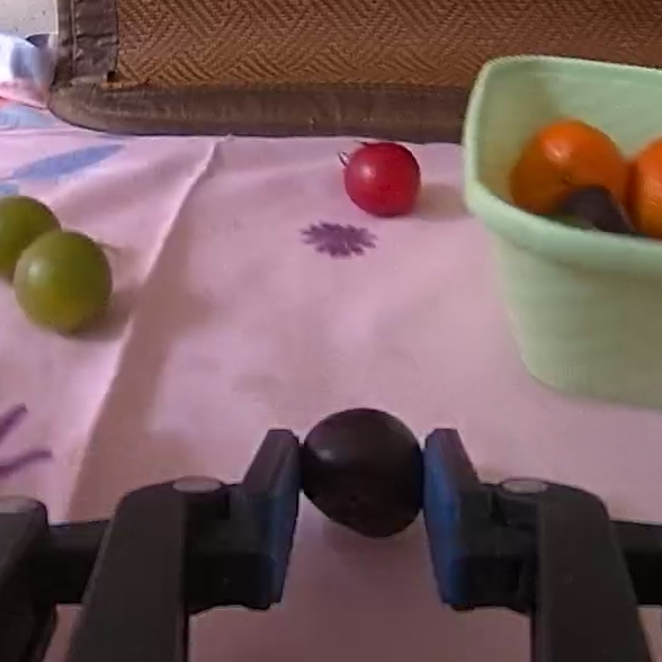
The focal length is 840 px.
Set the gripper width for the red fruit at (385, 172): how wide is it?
about 2.7 cm
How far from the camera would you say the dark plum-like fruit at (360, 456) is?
about 13.1 cm
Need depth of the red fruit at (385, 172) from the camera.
about 29.2 cm
